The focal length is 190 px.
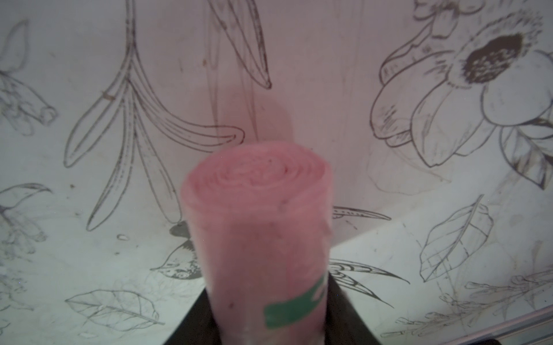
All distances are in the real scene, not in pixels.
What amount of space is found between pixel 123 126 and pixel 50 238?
0.212 feet

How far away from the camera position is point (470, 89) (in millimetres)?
81

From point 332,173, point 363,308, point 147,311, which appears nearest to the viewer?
point 332,173

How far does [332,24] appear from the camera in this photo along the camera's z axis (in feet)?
0.22

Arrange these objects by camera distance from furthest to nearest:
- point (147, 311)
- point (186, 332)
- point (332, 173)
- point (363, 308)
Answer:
point (363, 308) → point (147, 311) → point (332, 173) → point (186, 332)

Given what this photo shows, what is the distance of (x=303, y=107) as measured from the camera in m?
0.08

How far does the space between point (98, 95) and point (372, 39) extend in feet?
0.33

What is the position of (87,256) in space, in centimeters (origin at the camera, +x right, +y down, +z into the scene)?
(-8.9, 3.9, 9.3)

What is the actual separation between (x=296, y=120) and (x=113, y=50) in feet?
0.22

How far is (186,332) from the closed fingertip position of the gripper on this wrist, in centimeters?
4.4

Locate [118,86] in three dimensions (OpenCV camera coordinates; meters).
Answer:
(-0.054, -0.027, 0.068)

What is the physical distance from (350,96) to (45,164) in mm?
122

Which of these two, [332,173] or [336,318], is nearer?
[336,318]

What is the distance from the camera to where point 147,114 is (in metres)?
0.07

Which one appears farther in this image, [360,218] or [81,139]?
[360,218]

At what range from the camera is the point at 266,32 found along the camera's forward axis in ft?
0.22

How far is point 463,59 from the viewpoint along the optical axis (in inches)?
3.01

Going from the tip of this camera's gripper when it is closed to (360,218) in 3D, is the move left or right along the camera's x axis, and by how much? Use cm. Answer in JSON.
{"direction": "right", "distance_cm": 4.6}

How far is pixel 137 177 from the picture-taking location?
81 millimetres

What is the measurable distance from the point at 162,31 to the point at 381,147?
94mm

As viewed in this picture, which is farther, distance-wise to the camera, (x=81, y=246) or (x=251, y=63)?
(x=81, y=246)

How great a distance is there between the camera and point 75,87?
0.218 feet

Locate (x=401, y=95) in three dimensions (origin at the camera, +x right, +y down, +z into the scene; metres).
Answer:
(0.053, -0.028, 0.080)

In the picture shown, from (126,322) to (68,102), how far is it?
11.5 centimetres

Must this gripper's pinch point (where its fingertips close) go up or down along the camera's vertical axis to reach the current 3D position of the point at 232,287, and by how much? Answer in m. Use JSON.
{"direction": "up", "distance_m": 0.017}

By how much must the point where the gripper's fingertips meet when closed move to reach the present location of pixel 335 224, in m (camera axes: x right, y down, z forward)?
(0.033, -0.024, 0.006)

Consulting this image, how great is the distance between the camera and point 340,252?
110mm
